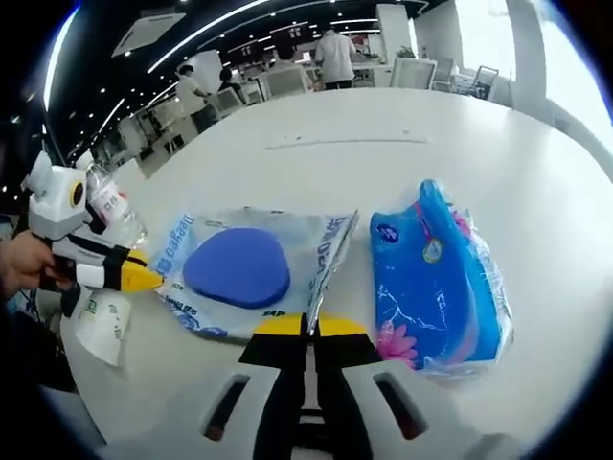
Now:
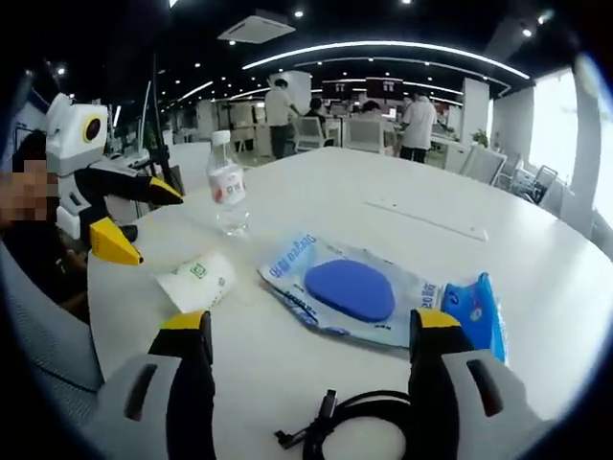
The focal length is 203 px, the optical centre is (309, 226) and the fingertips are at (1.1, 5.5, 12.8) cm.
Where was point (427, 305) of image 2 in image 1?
[324, 256]
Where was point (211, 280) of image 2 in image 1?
[103, 311]
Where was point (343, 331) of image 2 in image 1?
[219, 331]
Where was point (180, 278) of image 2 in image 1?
[83, 321]
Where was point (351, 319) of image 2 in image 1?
[235, 310]
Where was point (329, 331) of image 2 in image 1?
[207, 332]
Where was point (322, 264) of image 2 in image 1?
[199, 247]
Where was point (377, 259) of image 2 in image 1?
[263, 213]
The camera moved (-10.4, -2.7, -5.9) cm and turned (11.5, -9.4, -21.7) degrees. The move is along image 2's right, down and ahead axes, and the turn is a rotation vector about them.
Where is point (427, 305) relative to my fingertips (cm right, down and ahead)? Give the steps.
Match in image 1: (324, 256)
Lens distortion: too large to triangulate
Estimated depth ≈ 17.9 cm
Right of the camera ≈ 12.7 cm
Down from the camera ≈ 8.5 cm
Offset = (right, down, depth) − fingertips = (12.7, 8.5, 17.9) − (1.1, 5.5, 12.8) = (11.6, 3.0, 5.1) cm
Would the fingertips close on that exact spot? no
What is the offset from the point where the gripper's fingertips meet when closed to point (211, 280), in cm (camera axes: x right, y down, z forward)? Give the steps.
Match in image 1: (103, 311)
Lens distortion: too large to triangulate
Estimated depth ≈ 18.9 cm
Right of the camera ≈ -10.3 cm
Down from the camera ≈ 5.7 cm
Offset = (right, down, depth) − fingertips = (-10.3, 5.7, 18.9) − (1.1, 5.5, 12.8) = (-11.4, 0.2, 6.1) cm
Would the fingertips close on that exact spot? no
